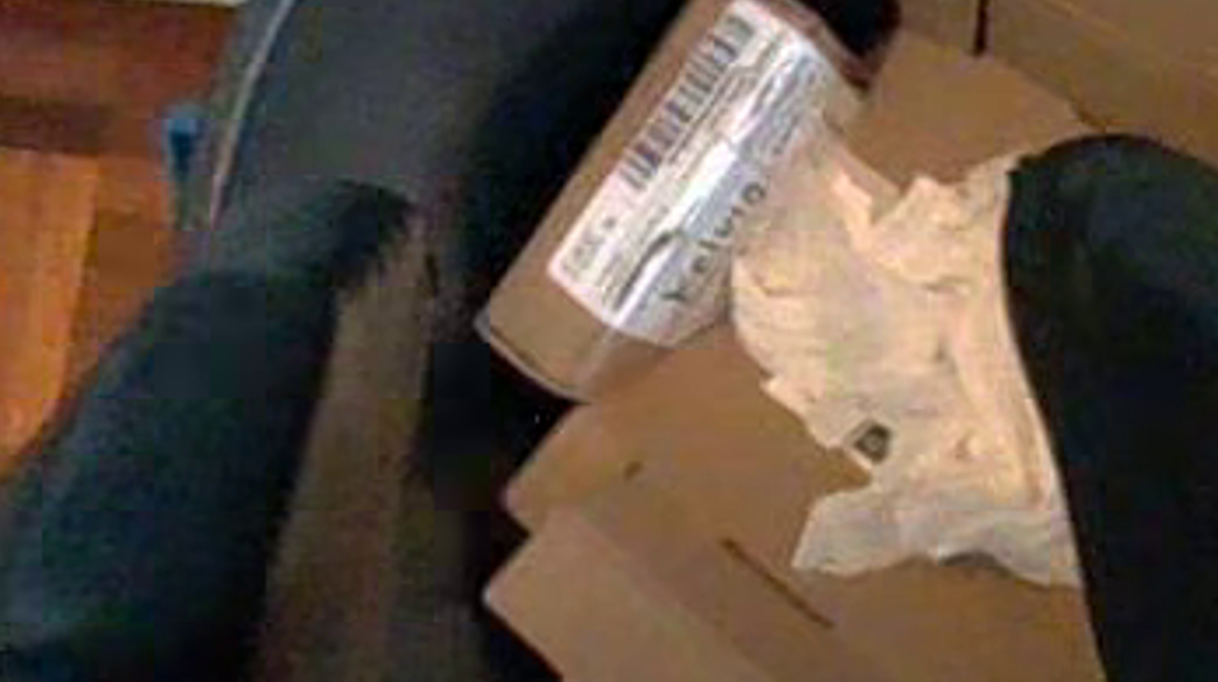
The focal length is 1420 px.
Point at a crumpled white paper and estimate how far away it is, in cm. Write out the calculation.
Location: (894, 354)
Endpoints: (862, 166), (921, 561)
Size in pixels = sqrt((921 - 862)^2 + (561 - 166)^2) = 399 px
Actual size ≈ 10.7 cm
Depth = focal length * actual size / size in pixels = 1420 * 10.7 / 399 = 38.1 cm
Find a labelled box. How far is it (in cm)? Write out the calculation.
Location: (666, 176)
Endpoints: (547, 386), (803, 9)
Size in pixels = sqrt((803 - 547)^2 + (386 - 9)^2) = 456 px
Actual size ≈ 12.4 cm
Depth = focal length * actual size / size in pixels = 1420 * 12.4 / 456 = 38.6 cm
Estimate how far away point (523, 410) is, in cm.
40.9
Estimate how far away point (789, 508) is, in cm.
38.6
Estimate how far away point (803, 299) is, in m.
0.388
